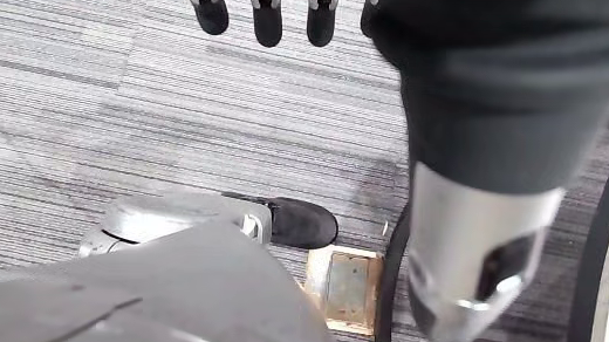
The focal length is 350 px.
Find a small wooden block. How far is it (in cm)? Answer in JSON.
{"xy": [341, 284], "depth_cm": 50.2}
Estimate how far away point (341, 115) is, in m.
0.57
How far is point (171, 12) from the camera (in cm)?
60.6
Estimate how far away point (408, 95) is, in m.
0.07
